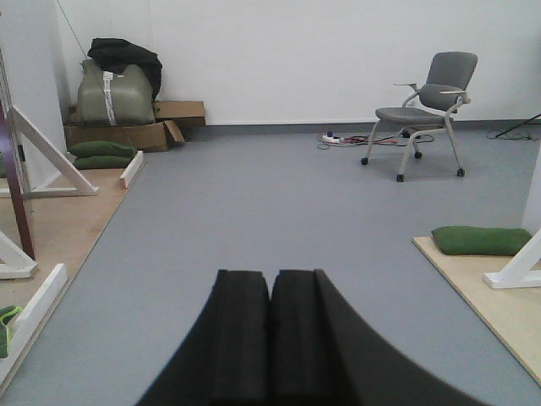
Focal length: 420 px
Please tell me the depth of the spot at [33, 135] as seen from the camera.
241.9 centimeters.

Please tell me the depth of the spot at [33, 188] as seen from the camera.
256.9 centimeters.

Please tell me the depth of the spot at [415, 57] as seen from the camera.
400.1 centimeters.

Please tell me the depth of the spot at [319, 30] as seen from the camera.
383.7 centimeters.

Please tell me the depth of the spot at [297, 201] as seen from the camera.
253.0 centimeters.

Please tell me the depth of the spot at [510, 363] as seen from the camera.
130.5 centimeters.

